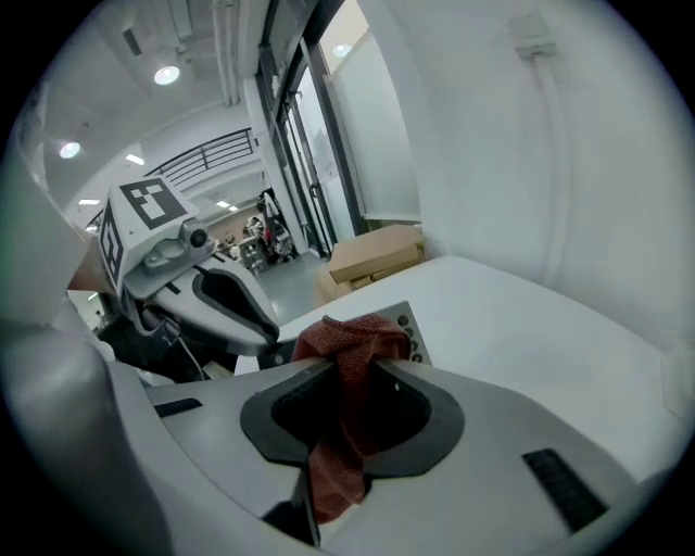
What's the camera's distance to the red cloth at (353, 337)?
Approx. 9.5 cm.
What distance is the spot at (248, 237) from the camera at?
Approx. 347.0 cm.
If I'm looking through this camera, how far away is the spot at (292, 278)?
Approx. 266.9 cm.
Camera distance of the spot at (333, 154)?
Approx. 113.8 cm.
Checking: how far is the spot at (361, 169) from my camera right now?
Approx. 113.4 cm.
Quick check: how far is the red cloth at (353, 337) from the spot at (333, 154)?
Approx. 145.6 cm.
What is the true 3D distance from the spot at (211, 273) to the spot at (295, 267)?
Approx. 307.6 cm.
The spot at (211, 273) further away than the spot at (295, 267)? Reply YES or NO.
NO.
